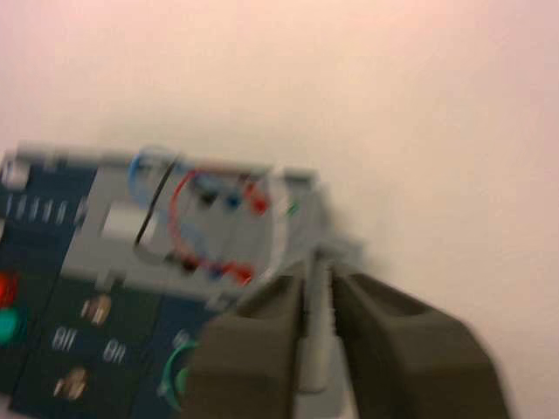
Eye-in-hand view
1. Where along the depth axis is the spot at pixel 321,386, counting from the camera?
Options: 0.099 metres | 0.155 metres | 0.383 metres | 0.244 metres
0.244 metres
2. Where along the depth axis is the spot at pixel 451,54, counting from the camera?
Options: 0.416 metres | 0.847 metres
0.416 metres
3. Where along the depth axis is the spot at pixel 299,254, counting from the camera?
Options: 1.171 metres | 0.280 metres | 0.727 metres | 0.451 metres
0.280 metres
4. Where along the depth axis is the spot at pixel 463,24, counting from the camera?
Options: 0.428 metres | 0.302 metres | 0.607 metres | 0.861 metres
0.428 metres
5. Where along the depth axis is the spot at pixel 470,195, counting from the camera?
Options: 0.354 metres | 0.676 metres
0.354 metres
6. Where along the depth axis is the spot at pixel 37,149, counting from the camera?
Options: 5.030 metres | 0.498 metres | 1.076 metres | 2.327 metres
0.498 metres
